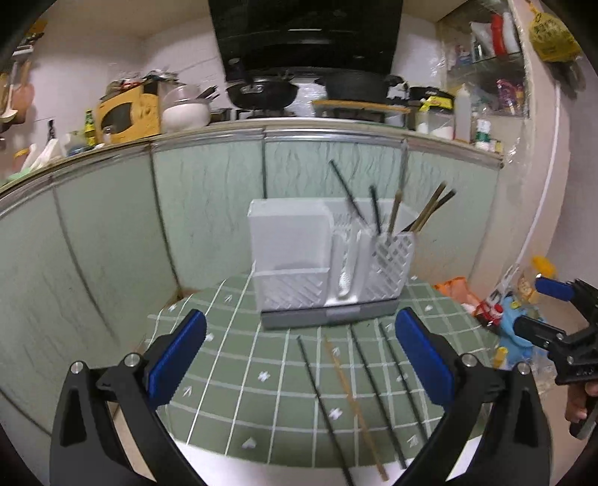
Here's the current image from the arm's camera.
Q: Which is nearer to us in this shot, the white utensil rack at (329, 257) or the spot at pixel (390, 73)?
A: white utensil rack at (329, 257)
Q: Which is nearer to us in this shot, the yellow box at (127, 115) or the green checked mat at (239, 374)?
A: green checked mat
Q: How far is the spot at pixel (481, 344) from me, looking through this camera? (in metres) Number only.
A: 0.280
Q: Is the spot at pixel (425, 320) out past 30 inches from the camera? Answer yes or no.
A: no
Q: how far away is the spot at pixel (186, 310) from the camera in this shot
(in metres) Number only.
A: 0.364
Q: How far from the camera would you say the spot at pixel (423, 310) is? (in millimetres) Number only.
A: 382
